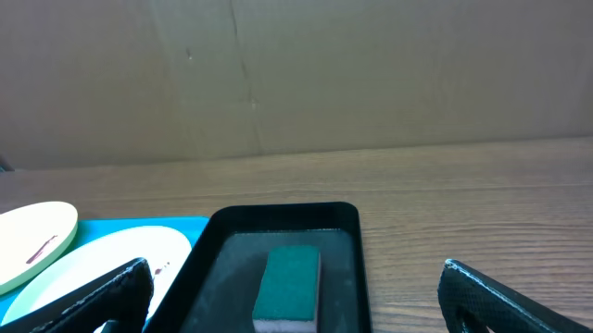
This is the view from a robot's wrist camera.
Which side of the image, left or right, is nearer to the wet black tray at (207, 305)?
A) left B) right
A) left
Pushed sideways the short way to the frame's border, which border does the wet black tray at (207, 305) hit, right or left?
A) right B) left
B) left
